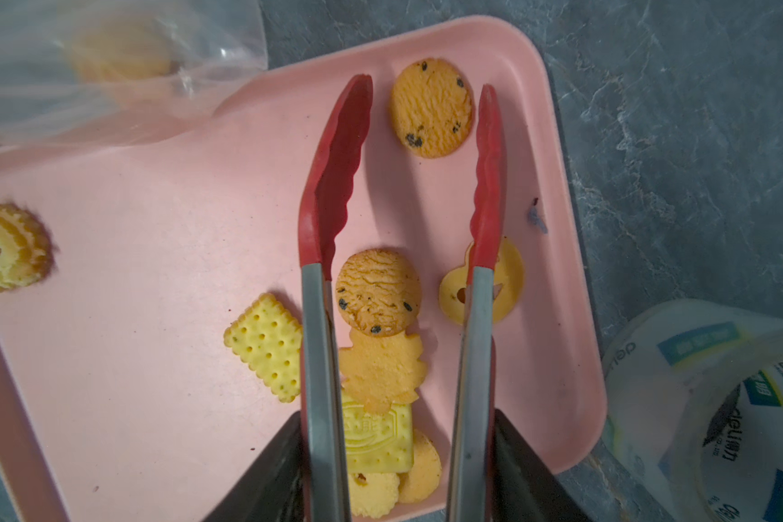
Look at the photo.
- the pink tray at x=157, y=280 left/right of gripper: left
- gripper advance to level with the tape roll at x=735, y=422: 0.059 m
- fingertip offset to the chocolate-chip cookie at x=431, y=106: right 0.014 m, up 0.084 m and forward 0.101 m
- left/right shift for the tape roll at x=735, y=422: right 0.195 m
- depth of the pink tray at x=157, y=280: 0.156 m
